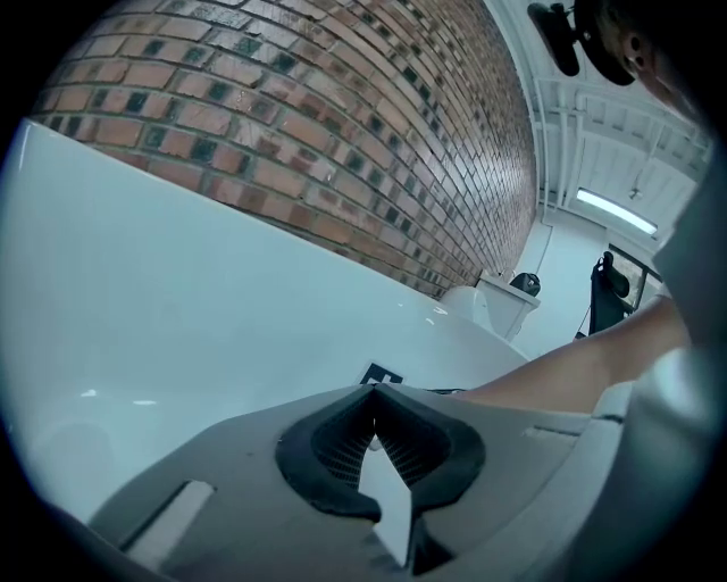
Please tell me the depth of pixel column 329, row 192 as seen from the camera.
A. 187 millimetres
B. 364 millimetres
B
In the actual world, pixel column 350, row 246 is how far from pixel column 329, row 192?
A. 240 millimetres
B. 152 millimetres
B
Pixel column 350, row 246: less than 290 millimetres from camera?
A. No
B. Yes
A
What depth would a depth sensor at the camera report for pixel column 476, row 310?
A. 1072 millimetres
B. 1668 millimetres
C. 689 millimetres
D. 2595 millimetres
C
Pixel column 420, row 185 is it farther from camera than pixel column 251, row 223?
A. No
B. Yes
B
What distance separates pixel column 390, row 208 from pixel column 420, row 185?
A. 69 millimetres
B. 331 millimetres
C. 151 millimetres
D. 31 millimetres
C
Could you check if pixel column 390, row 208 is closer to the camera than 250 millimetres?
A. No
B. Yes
A
